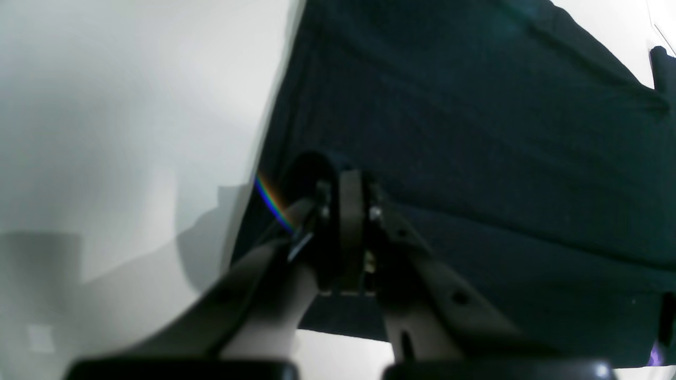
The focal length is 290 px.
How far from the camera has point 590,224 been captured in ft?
0.94

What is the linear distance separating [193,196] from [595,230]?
365mm

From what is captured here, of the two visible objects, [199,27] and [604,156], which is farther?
[604,156]

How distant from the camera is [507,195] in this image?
0.838ft

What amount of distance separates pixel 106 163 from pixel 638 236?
0.47 metres

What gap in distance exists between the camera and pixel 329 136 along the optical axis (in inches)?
8.05

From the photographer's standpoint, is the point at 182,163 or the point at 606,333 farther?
the point at 606,333

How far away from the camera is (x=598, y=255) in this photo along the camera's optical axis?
0.28 meters

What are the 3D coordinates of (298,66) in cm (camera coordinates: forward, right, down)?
(19.3, -3.1, -8.5)

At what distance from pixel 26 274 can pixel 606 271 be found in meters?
0.45

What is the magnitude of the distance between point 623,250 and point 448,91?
0.26 meters

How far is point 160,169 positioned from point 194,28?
85 millimetres

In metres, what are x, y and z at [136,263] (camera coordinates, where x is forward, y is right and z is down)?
(0.150, -0.109, 0.037)

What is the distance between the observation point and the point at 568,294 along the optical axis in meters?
0.26

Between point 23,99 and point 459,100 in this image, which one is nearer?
point 23,99

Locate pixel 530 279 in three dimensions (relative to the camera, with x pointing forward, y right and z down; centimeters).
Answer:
(25.2, 16.5, 7.7)

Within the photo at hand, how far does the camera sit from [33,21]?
0.14 meters

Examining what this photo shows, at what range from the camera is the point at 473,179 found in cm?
24.3

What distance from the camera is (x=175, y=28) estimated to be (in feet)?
0.54

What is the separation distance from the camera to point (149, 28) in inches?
6.25

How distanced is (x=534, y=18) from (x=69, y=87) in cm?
37.7
